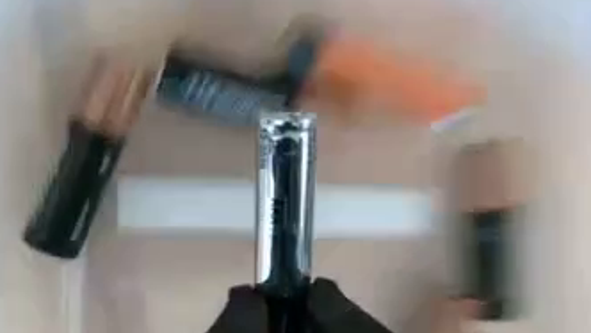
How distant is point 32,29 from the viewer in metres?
0.14

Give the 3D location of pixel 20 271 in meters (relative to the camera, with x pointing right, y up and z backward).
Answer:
(-0.072, -0.027, -0.143)

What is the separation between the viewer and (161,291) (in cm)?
15.3

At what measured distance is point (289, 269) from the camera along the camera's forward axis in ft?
0.32

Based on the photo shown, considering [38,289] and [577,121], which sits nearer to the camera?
[38,289]

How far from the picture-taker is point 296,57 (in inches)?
6.16

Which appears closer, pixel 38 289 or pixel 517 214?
pixel 38 289

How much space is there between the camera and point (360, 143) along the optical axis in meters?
0.17

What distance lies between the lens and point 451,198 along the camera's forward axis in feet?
0.57

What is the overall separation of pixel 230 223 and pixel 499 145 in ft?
0.27

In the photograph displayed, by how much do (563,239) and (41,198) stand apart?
15.4 centimetres

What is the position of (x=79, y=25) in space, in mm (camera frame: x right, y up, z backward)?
(-55, 35, -144)

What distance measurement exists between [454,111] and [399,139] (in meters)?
0.02

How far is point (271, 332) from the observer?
0.302 feet

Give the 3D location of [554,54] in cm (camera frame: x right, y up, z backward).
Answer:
(7.4, 3.2, -18.1)

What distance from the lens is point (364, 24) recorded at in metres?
0.16

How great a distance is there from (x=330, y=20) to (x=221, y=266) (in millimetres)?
73

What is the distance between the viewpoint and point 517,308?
0.18m

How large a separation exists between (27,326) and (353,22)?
0.12 m

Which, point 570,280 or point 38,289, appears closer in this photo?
point 38,289

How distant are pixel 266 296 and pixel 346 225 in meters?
0.07
